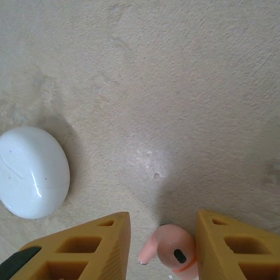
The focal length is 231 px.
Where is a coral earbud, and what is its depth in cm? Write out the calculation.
Pixel: (172, 255)
Edge pixels: (167, 267), (183, 229)
Span in pixels = √((183 − 167)² + (267 − 229)²) = 41 px
True span ≈ 1.6 cm
Distance = focal length × true span ÷ span in pixels = 231 × 1.6 ÷ 41 = 9.0 cm
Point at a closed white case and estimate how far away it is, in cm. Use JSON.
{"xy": [30, 172], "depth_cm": 11.1}
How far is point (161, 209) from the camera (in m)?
0.102
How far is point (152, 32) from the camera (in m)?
0.094
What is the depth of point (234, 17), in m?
0.079
